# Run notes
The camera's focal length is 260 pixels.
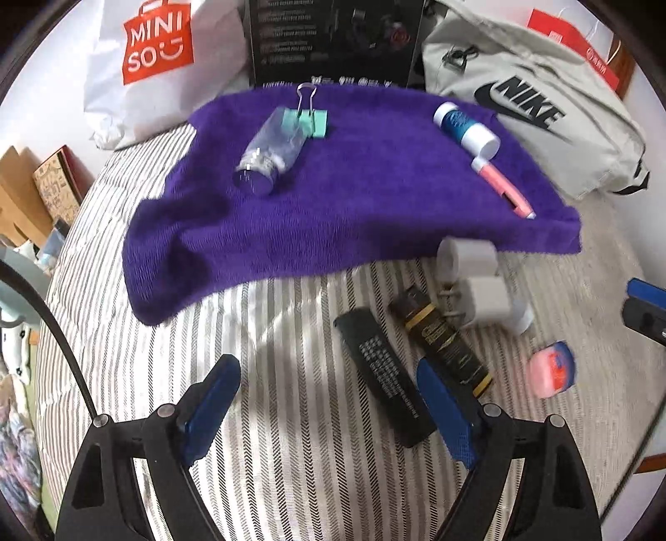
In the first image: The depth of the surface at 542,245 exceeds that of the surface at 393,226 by 29 millimeters.
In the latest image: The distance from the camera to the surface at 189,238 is 119 millimeters.
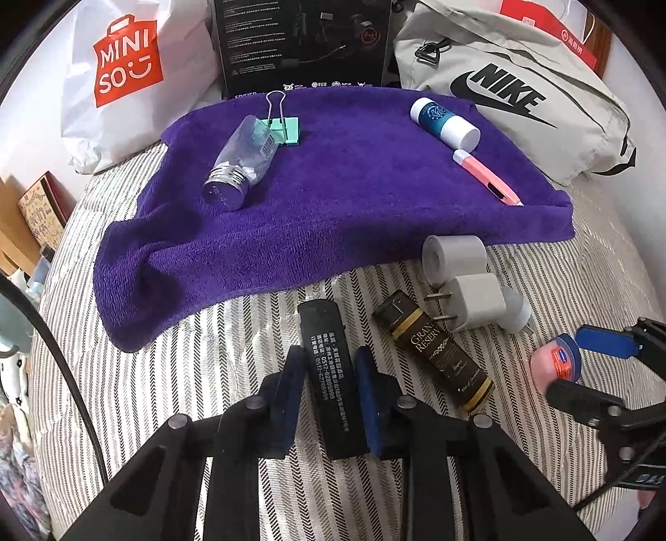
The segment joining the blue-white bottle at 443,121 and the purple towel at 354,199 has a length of 144 millimeters.
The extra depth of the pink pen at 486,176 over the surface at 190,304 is 50 millimeters.
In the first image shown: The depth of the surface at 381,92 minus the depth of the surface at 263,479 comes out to 118 millimeters.
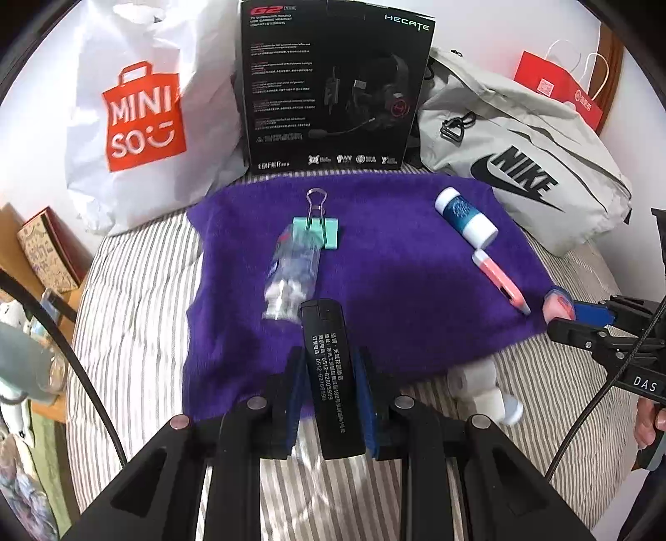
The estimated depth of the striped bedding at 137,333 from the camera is 185 millimeters.
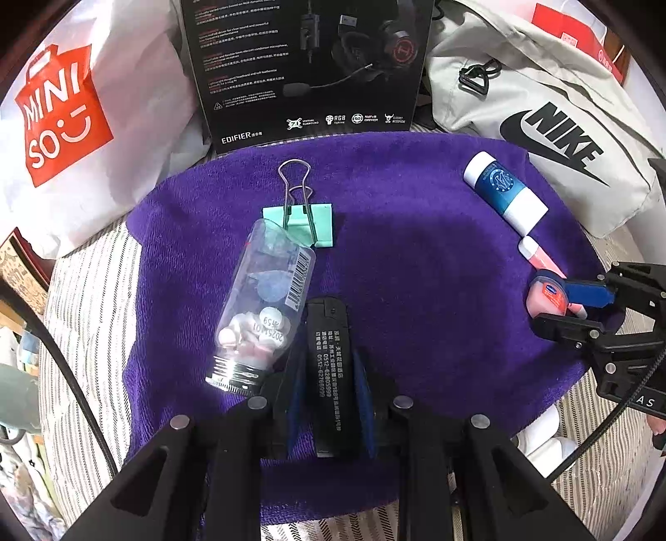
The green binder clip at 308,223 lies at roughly 148 millimeters from the camera.
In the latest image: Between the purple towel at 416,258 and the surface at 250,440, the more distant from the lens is the purple towel at 416,258.
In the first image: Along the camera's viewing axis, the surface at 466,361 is 125 millimeters out.
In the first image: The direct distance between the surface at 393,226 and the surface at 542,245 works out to 151 millimeters.
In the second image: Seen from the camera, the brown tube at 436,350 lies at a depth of 120 millimeters.
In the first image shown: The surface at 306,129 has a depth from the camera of 205 millimeters.
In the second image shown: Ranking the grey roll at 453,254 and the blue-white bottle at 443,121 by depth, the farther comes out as the blue-white bottle.
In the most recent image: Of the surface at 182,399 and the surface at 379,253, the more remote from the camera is the surface at 379,253.
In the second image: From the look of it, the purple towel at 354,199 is 172 millimeters from the camera.
